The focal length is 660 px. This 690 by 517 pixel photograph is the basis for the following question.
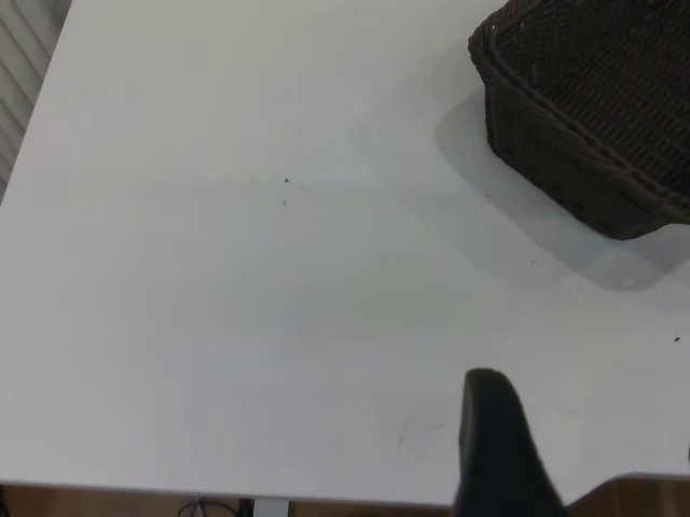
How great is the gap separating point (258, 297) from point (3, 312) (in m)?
0.175

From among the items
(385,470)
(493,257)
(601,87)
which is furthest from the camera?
(601,87)

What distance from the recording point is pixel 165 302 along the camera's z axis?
1.522ft

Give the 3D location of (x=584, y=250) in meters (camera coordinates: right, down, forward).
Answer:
(0.168, -0.012, 0.479)

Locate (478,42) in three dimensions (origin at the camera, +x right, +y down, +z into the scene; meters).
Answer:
(0.082, -0.146, 0.431)

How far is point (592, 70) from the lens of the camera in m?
0.544

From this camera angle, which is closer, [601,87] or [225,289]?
[225,289]

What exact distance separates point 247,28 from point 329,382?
1.079 feet

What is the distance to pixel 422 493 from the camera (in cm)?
40.5

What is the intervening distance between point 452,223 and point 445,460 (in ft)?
0.566

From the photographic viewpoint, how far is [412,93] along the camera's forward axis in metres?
0.547

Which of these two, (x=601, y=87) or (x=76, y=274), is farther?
(x=601, y=87)

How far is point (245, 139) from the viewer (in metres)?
0.527

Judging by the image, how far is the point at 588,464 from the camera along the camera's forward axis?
41.2 cm

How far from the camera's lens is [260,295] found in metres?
0.465

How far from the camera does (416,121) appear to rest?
53.4 cm

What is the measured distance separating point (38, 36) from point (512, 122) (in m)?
0.502

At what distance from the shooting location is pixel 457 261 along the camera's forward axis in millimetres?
476

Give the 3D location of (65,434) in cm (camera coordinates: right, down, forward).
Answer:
(-18.2, 10.7, 42.4)

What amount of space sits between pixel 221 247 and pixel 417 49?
0.245 meters

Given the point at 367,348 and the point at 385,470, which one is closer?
the point at 385,470

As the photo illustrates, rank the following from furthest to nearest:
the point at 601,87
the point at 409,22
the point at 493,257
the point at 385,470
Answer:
1. the point at 409,22
2. the point at 601,87
3. the point at 493,257
4. the point at 385,470

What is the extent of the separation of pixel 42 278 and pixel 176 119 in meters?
0.163
